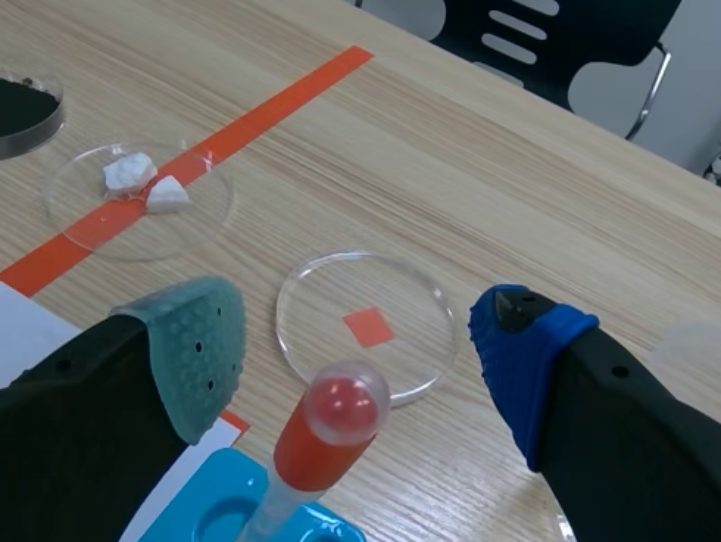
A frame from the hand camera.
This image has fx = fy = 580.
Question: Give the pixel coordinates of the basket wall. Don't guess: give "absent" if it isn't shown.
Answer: absent

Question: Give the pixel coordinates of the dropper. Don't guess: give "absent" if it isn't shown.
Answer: 320,433

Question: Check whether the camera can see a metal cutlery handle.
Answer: No.

